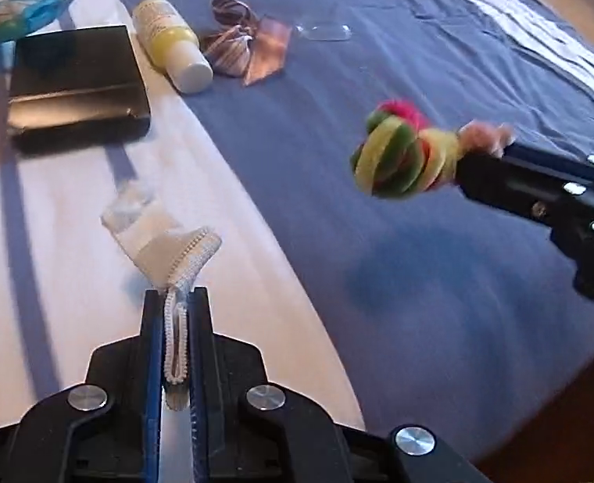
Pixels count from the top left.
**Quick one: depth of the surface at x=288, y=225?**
20.6 centimeters or so.

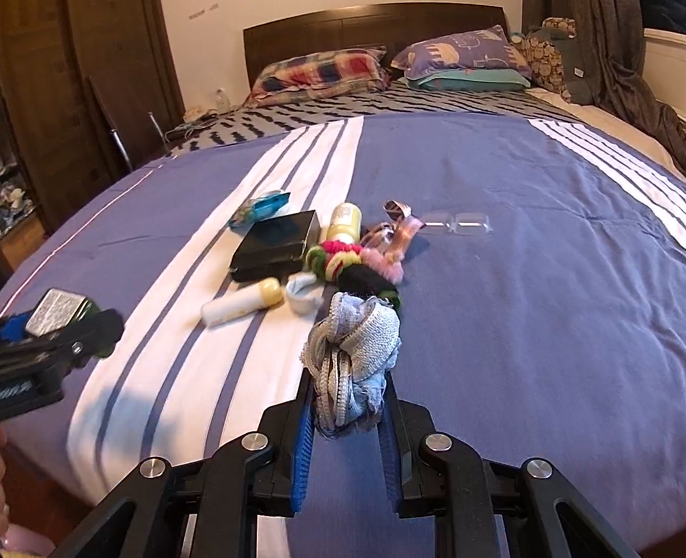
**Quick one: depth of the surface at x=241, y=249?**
30.6 centimeters or so.

